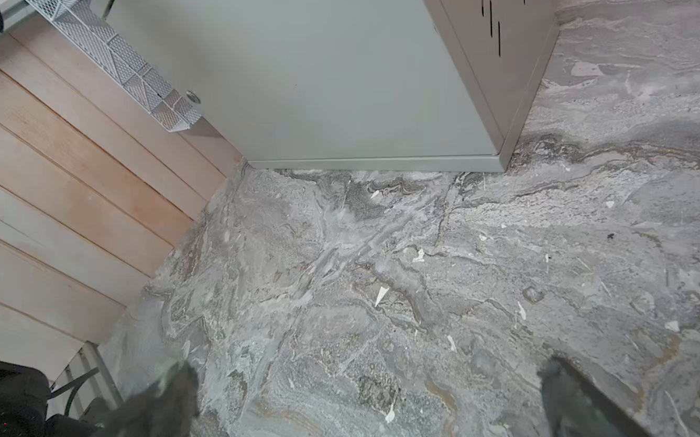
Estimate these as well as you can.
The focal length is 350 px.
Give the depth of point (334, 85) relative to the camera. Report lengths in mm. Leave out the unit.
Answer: 355
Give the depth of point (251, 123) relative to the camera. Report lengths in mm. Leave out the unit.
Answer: 550
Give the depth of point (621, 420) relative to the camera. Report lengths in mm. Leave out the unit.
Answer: 71
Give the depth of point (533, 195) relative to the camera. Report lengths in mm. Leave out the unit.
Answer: 292
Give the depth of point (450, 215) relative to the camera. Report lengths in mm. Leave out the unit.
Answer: 335
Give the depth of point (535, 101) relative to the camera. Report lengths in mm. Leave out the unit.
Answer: 350
